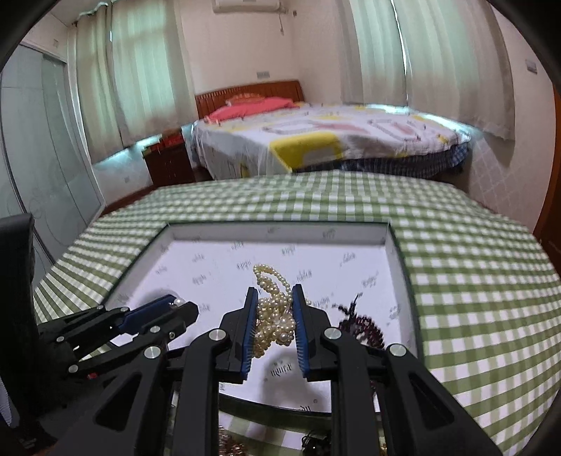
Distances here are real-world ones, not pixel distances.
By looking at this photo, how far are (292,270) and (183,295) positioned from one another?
0.134 meters

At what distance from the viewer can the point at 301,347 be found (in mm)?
74

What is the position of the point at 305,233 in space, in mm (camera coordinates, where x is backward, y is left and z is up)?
(-273, -41, 10)

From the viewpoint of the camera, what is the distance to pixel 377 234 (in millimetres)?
246

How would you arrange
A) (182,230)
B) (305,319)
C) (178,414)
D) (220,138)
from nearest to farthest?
1. (178,414)
2. (305,319)
3. (182,230)
4. (220,138)

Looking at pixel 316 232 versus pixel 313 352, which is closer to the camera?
pixel 313 352

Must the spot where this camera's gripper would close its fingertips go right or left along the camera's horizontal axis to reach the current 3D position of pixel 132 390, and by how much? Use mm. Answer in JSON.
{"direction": "left", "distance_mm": 48}

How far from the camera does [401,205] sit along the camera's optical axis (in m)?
0.317

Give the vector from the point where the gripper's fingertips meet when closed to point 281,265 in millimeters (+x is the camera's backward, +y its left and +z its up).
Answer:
(-126, -8, 7)

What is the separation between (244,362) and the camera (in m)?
0.067

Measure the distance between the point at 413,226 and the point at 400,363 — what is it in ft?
0.924

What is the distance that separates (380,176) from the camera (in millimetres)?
462

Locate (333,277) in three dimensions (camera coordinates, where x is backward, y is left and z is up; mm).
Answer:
(-228, -66, -41)

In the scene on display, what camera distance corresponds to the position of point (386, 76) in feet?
3.792

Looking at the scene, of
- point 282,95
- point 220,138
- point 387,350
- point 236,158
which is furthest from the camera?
point 282,95

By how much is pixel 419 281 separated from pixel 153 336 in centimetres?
25.3

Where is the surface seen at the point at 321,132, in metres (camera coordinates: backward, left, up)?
(-0.579, -0.145, 0.326)

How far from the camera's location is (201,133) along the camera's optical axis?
1.553 metres

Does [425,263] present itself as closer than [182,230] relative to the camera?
Yes

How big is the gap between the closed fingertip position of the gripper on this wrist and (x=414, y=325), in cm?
11.6

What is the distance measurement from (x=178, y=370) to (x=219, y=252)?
0.235 meters

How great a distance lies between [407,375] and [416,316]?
0.112 meters

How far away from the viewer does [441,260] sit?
0.214m

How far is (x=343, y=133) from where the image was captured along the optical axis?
1.901ft

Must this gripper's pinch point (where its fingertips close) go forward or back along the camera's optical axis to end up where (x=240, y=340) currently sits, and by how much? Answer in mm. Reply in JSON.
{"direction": "back", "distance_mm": 53}

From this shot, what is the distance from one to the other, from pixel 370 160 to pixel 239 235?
56.8cm
